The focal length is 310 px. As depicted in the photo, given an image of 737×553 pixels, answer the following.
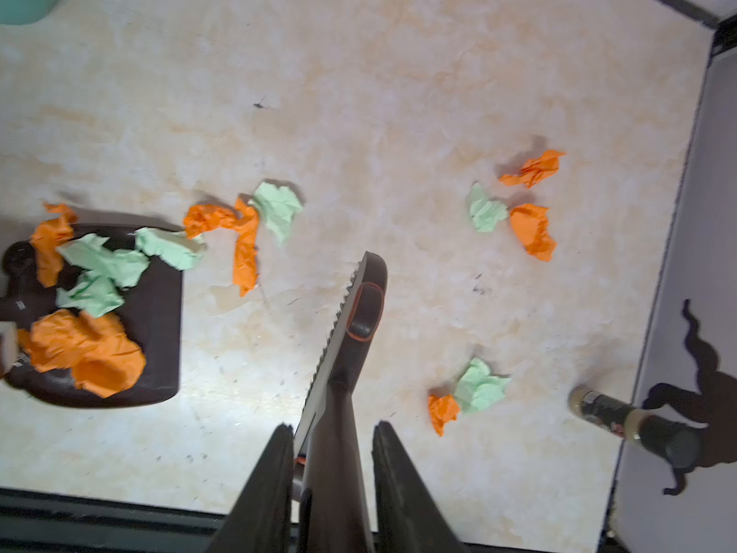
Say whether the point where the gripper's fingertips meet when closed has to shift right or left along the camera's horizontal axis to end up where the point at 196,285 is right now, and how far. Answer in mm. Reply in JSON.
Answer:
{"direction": "left", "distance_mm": 168}

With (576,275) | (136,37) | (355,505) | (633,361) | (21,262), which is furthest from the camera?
(633,361)

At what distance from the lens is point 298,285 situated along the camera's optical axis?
337 mm

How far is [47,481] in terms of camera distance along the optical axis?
28.1cm

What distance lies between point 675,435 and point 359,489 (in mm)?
424

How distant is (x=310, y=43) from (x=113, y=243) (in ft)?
0.926

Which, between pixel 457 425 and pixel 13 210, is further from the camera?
pixel 457 425

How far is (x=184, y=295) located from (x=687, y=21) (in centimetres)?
72.8

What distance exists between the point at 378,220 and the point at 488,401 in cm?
24.4

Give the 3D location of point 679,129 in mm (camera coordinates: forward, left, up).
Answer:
(471, -421, 189)

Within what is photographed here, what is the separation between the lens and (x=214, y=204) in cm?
30.6

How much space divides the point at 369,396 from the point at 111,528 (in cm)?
29.4

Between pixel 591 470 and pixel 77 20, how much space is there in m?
0.773

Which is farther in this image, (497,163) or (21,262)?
(497,163)

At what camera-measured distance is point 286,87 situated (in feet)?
1.044

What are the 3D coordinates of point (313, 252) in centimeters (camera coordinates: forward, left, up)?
(33.9, 6.3, 2.6)

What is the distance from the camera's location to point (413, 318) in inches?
14.92

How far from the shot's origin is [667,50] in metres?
0.456

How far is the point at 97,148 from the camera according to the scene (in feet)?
0.888

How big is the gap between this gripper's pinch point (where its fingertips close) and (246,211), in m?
0.266

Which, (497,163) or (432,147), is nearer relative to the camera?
(432,147)

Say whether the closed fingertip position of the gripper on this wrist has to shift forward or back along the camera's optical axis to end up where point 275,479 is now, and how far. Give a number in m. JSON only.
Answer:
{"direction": "back", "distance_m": 0.033}

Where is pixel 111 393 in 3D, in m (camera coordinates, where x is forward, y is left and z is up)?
(0.275, 0.247, -0.105)

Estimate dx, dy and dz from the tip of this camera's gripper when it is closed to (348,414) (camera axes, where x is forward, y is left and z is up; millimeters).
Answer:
(7, -5, 5)

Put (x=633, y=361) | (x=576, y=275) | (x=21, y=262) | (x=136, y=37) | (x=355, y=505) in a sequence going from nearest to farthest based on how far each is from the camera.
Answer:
(x=355, y=505) → (x=21, y=262) → (x=136, y=37) → (x=576, y=275) → (x=633, y=361)

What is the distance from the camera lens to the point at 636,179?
456 mm

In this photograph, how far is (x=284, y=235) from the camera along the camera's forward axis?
1.078 ft
